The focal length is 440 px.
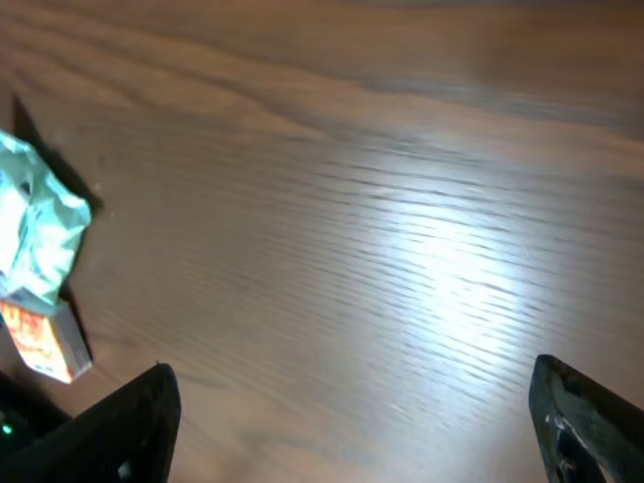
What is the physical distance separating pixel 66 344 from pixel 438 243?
32.9 centimetres

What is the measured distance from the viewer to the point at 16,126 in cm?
28.0

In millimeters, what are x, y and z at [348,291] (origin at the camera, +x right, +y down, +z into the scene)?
(12, 23, 195)

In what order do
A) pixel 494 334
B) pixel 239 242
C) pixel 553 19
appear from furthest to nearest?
pixel 239 242
pixel 494 334
pixel 553 19

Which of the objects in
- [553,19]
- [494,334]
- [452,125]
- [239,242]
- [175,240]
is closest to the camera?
[553,19]

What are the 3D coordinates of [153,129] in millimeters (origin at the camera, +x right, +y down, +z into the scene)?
(-81, -54, 214)

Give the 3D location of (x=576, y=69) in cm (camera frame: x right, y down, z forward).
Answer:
(6.9, -4.7, 11.4)

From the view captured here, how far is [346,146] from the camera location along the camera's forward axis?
0.532 feet

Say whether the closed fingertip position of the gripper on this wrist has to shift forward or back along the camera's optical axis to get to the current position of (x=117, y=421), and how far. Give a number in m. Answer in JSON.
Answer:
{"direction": "back", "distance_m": 0.021}

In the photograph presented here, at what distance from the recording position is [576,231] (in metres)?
0.132

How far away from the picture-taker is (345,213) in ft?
0.579

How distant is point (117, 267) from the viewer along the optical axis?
0.962ft

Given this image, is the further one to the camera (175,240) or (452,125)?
(175,240)

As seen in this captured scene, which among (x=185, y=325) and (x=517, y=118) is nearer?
(x=517, y=118)

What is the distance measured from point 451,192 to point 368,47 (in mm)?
56

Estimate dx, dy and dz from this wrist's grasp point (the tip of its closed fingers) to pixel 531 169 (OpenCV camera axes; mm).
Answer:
(60, -57, 37)

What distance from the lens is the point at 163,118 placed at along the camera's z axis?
208 millimetres

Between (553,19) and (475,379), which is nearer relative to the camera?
(553,19)

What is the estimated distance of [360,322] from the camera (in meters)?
0.199

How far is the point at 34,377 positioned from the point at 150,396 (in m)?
0.526

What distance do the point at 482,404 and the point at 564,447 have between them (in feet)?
0.386

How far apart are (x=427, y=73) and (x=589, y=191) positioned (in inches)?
2.41

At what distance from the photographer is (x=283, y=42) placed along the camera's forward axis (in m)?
0.157

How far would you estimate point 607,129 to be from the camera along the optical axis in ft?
0.380

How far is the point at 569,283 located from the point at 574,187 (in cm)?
3.4

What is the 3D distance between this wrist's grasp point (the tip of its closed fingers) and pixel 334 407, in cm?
15.3

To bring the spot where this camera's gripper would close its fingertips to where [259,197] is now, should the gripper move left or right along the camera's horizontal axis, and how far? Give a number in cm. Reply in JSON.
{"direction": "left", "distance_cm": 3.3}
